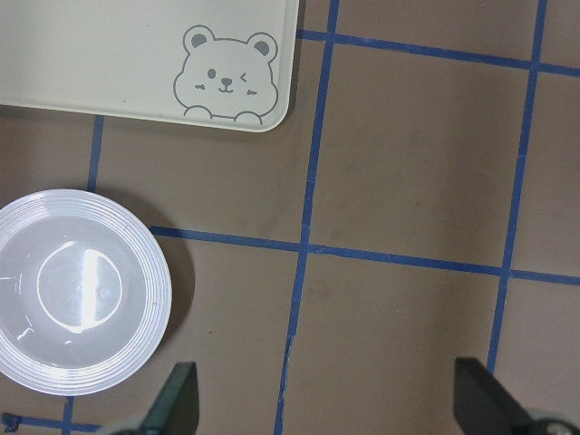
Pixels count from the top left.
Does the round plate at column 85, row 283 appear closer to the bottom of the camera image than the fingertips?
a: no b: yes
a
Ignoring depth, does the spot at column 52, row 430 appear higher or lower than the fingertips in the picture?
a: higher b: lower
b
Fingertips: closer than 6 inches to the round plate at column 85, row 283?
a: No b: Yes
a
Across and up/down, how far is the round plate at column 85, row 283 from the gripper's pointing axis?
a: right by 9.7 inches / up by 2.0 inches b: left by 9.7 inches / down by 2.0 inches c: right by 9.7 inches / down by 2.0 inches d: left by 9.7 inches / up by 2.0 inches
b
